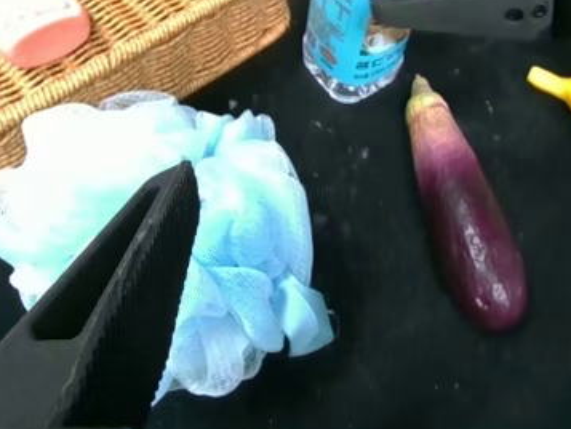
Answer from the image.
Compute the depth of the pouf at (213, 248) in camera coordinates. Give it in centimeters. Number only.
20.0
Which is the closer of the two, the spot at (219, 61) or the spot at (167, 279)?
spot at (167, 279)
What distance separates the pouf at (213, 248) from the spot at (167, 279), in centimeters? Number only.
9.2
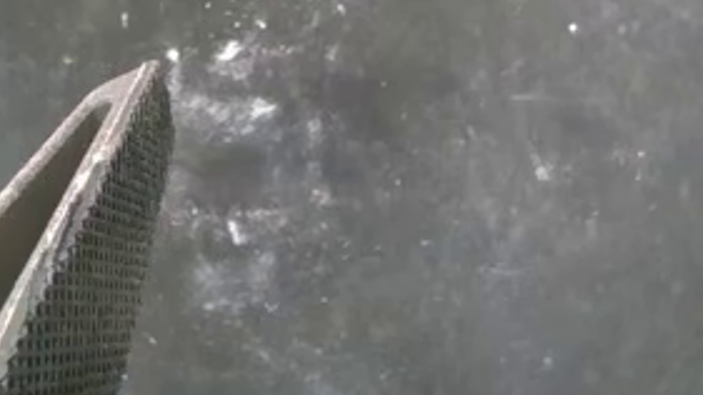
Compute the depth of the spot at (701, 181) in camera coordinates. Give it in centimeters. Number only.
26.9
What distance separates the spot at (701, 181) from the spot at (248, 121), in centimeters? Number only.
15.3
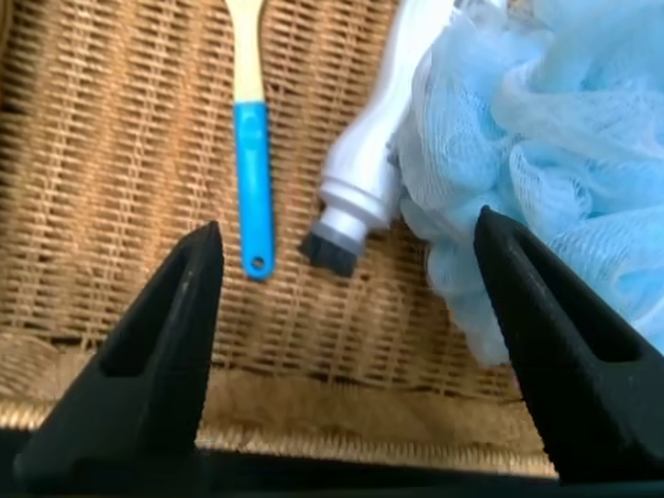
Compute the depth of the blue-handled brush at (248, 152) in camera coordinates. Give it in centimeters. Number only.
20.3
What distance separates the blue-handled brush at (248, 152) from the spot at (602, 421), in centimeters? Number only.
17.1
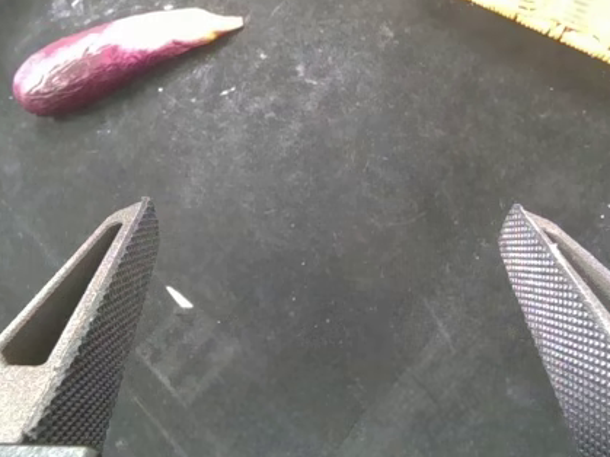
Compute the depth of the eggplant at (115, 56) in camera coordinates. Give it in centimeters. Number only.
33.3
What distance separates the eggplant at (115, 56) from the spot at (261, 40), in centimeters? Number only.
10.4
